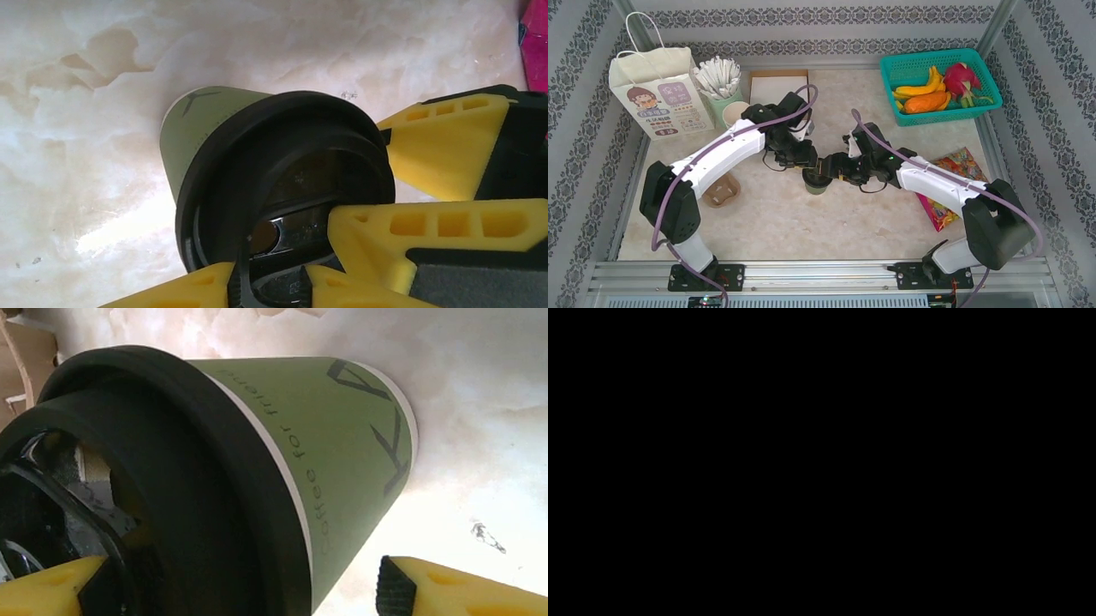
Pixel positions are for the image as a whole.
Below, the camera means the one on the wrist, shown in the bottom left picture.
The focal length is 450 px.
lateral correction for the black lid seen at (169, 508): left
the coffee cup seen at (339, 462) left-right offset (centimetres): right by 2
